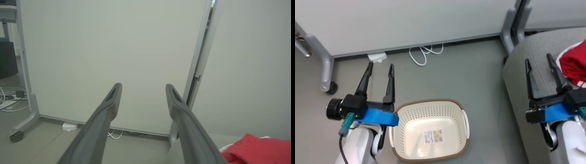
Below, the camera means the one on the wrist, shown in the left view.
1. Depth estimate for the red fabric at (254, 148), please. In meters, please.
~0.205 m
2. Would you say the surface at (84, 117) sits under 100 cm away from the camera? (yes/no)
Yes
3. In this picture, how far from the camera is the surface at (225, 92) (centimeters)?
~63.3 cm
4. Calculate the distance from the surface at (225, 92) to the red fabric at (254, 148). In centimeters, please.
~50.2 cm
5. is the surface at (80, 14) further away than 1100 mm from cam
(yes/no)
No
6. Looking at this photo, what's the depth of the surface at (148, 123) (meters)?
~0.734 m
